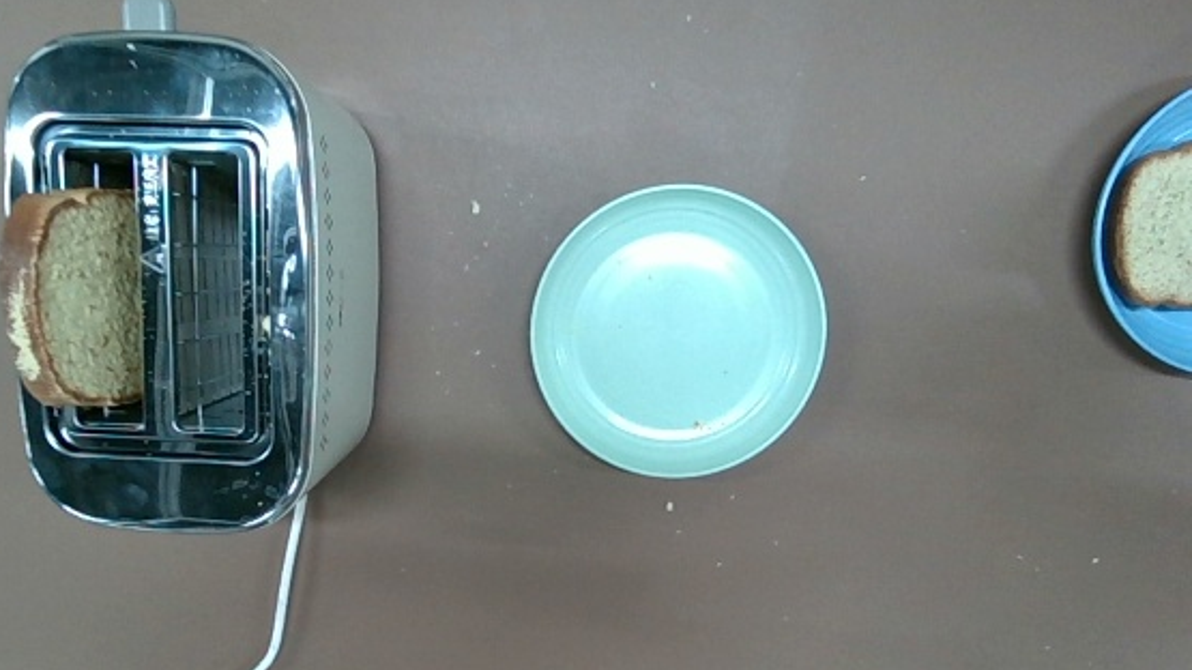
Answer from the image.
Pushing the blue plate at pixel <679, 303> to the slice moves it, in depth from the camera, closer
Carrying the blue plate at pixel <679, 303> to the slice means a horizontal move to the left in the frame.
